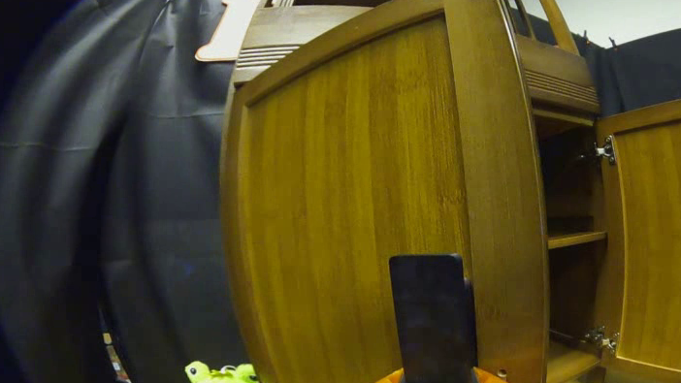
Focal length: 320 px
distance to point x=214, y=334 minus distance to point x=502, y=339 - 20.5 inches
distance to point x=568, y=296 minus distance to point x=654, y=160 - 7.0 inches
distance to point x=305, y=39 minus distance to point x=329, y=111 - 5.0 inches
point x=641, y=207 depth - 11.2 inches
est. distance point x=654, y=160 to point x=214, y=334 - 36.7 inches
